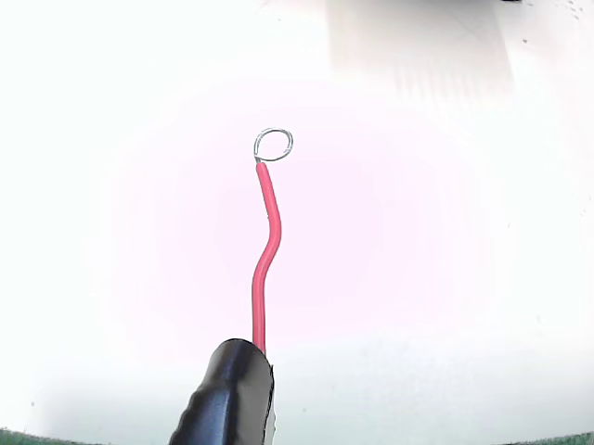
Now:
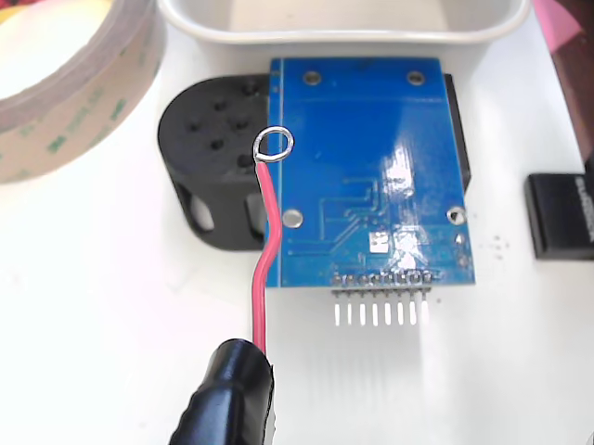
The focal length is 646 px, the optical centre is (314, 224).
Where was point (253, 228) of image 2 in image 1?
out of view
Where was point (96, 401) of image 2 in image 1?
[146, 128]
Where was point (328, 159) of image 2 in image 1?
out of view
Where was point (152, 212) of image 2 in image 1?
out of view
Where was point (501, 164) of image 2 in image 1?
out of view
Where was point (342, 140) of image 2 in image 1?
out of view
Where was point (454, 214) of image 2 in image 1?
out of view
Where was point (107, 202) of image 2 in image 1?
out of view
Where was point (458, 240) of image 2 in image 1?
out of view
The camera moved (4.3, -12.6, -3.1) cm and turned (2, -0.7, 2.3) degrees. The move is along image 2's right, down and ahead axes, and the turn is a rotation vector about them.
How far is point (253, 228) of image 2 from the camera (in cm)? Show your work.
In image 1: out of view, so can't triangulate
Depth by eye: about 33.5 cm
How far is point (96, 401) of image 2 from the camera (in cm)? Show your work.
In image 1: (146, 128)
Lens distortion: too large to triangulate
Depth by eye: about 31.2 cm
